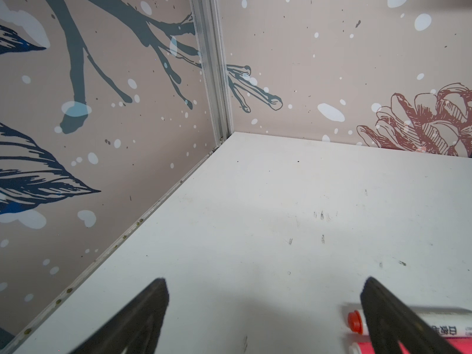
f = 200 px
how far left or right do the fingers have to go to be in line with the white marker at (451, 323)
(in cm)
15.5 cm right.

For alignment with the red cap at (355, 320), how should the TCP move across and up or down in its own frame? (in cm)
7.8 cm right, 8.8 cm down.

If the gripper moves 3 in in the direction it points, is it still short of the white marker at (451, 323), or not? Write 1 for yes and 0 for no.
0

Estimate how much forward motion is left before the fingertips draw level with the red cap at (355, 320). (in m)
Roughly 0.034 m.

